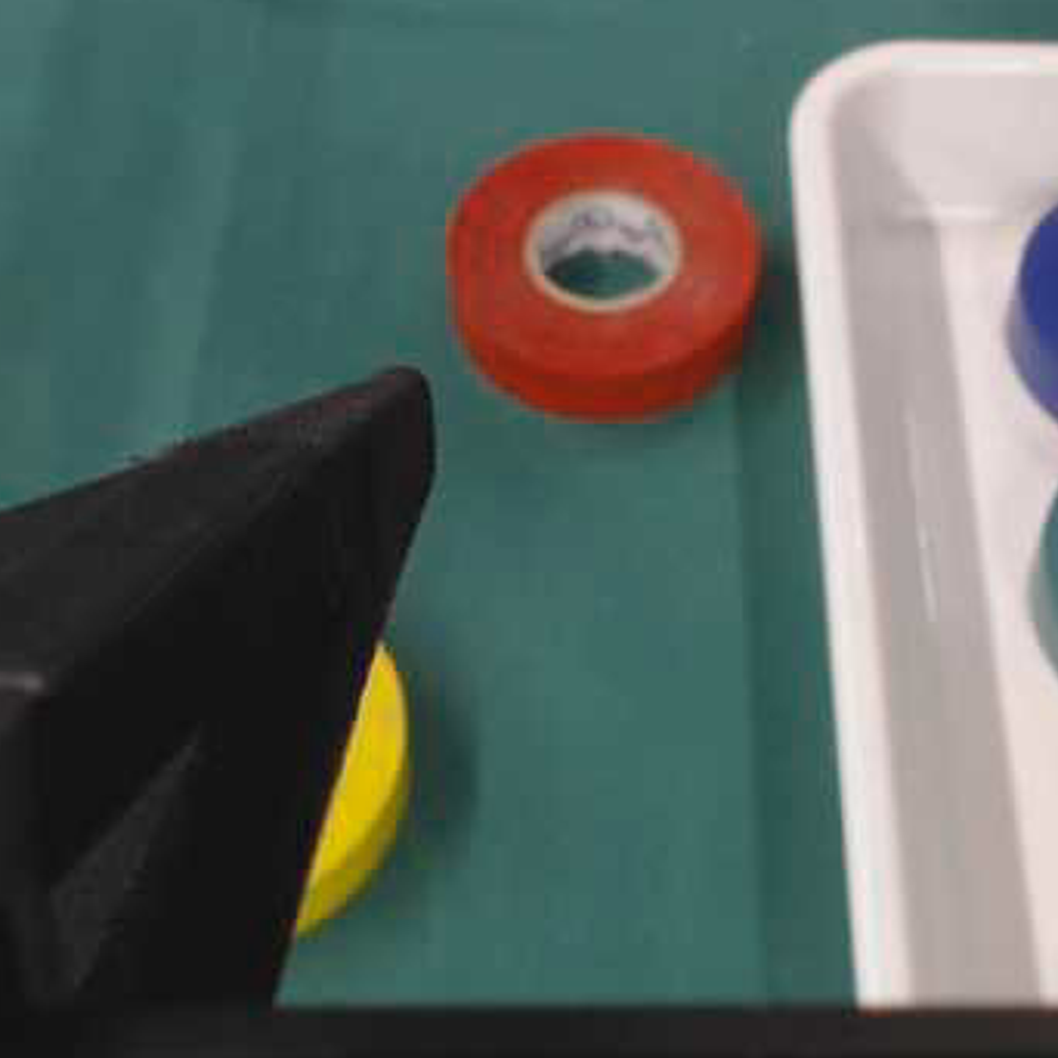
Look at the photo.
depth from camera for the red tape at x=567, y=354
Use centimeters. 44.4 centimeters.
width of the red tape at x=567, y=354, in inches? 2.7 inches.
